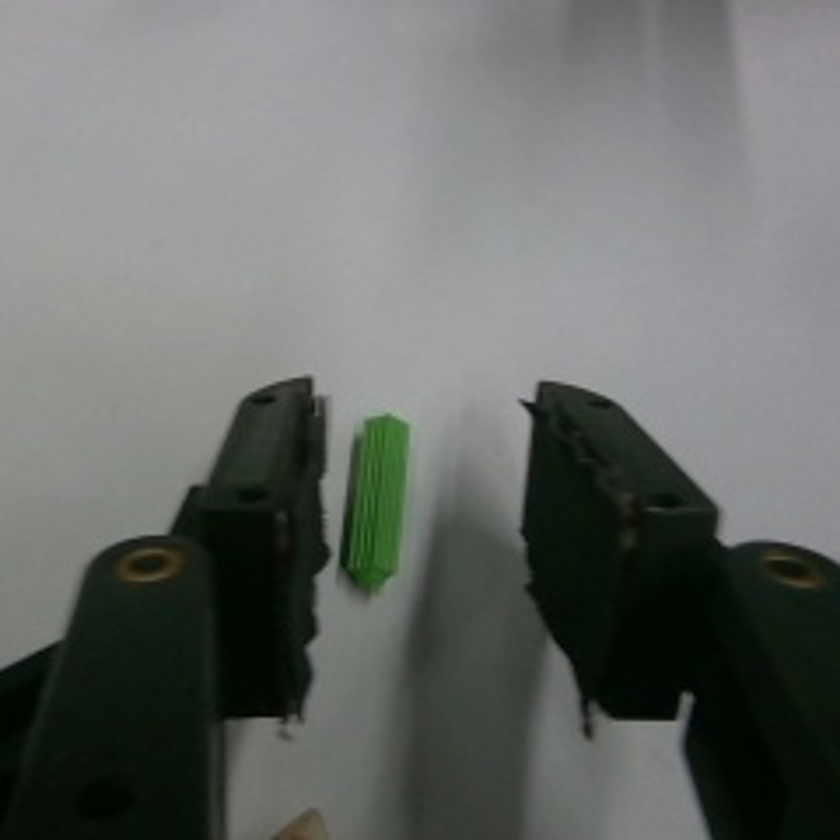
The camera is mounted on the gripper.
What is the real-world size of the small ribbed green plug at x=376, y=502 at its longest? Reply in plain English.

close to 2.7 centimeters

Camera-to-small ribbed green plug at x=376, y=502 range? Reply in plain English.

11.1 centimeters, roughly.

